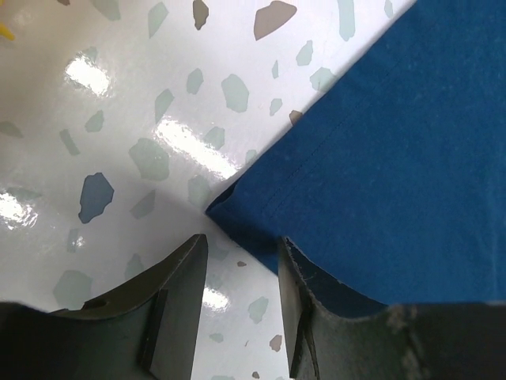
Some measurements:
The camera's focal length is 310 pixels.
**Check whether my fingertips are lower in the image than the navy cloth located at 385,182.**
Yes.

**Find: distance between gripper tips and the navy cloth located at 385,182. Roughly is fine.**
It's 10 centimetres.

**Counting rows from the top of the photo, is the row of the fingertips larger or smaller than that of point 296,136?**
The row number is larger for the fingertips.

